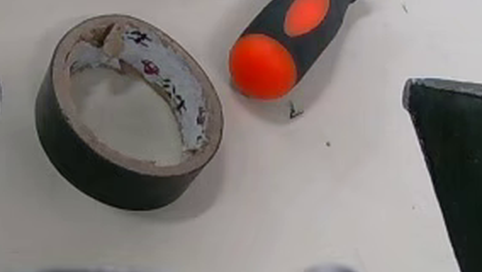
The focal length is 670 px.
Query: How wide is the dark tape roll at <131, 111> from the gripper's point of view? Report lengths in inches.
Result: 2.0
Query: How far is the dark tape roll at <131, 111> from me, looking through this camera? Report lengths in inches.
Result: 7.7
